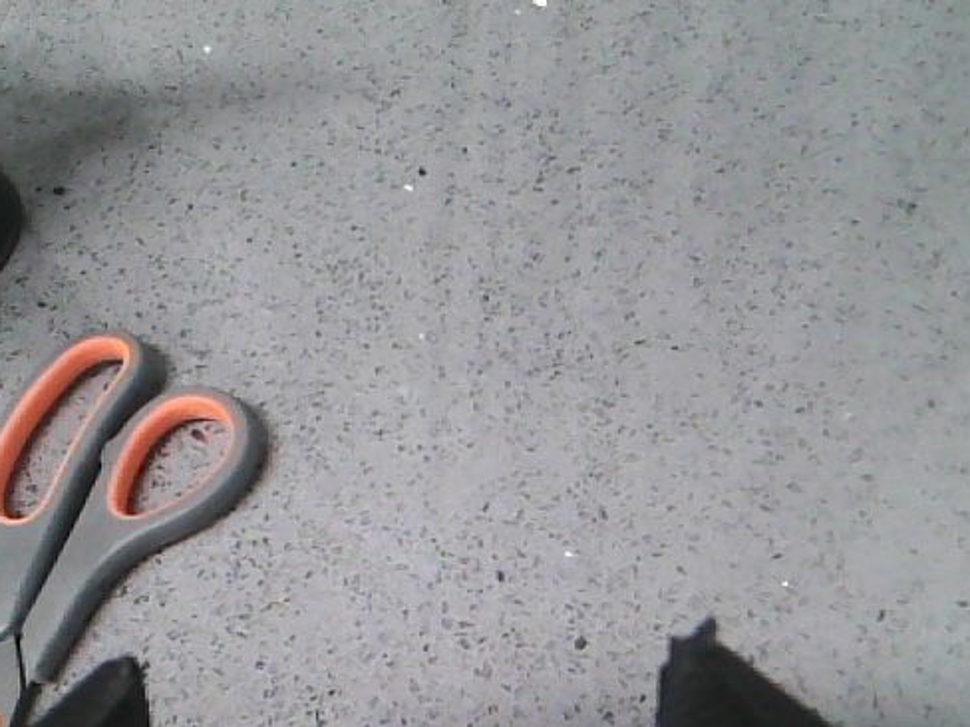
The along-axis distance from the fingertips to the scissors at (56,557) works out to 14.2 centimetres.
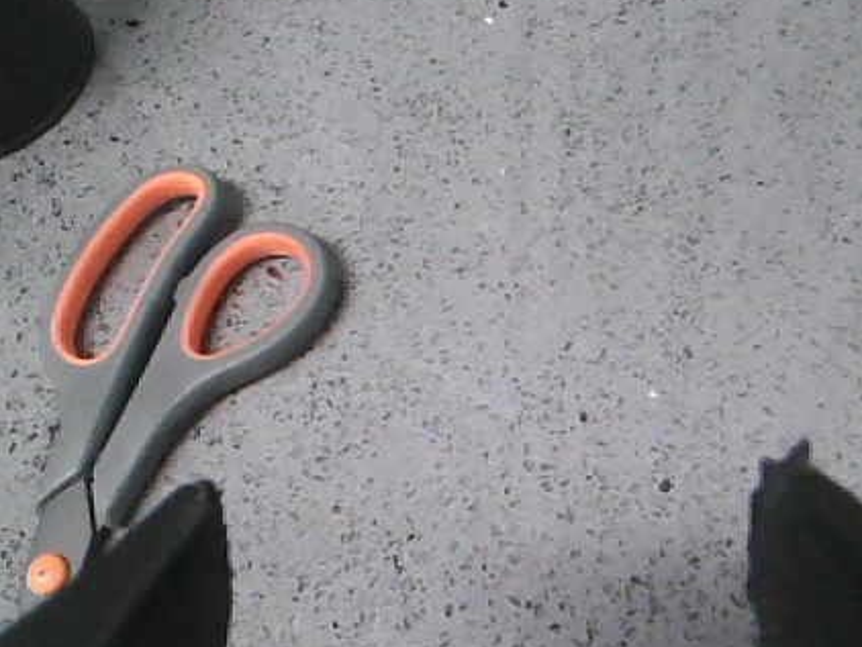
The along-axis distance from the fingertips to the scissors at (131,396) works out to 14.1 centimetres.
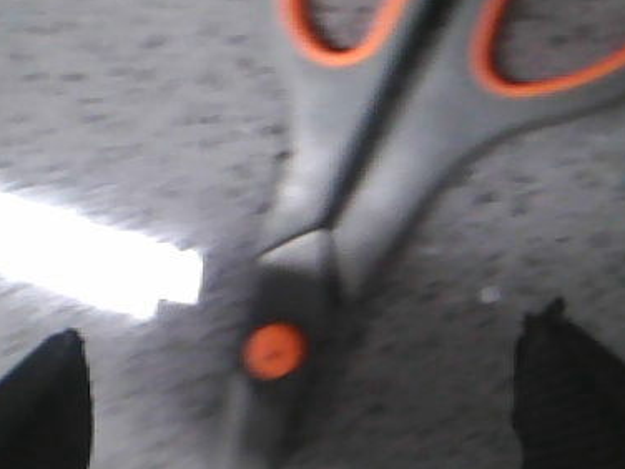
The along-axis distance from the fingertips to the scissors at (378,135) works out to 4.4 centimetres.
